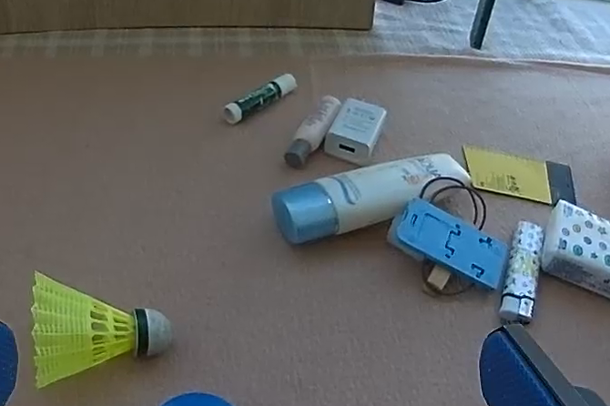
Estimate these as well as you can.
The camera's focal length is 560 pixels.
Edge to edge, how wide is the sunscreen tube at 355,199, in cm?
3.8 cm
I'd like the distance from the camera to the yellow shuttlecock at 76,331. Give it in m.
0.272 m
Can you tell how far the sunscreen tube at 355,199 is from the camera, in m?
0.358 m
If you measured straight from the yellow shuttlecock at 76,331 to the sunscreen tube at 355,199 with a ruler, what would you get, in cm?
19.1 cm
